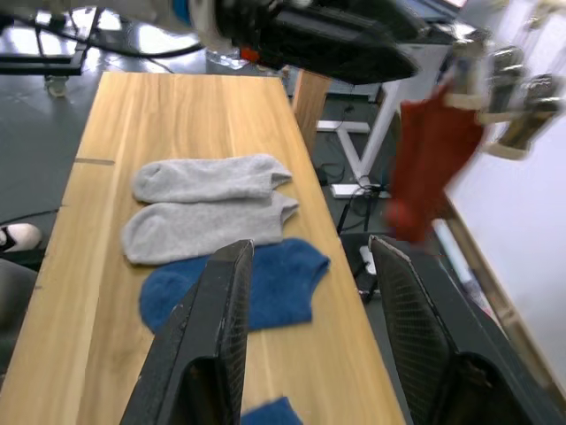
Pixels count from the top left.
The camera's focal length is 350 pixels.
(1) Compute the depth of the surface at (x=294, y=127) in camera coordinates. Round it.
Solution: 55cm
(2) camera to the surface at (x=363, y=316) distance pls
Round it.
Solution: 34cm
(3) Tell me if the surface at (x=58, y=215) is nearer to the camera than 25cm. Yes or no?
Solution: no
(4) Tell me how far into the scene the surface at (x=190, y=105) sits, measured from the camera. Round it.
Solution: 55cm
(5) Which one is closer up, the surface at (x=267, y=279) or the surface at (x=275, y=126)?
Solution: the surface at (x=267, y=279)
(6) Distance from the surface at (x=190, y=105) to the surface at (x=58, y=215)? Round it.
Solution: 27cm
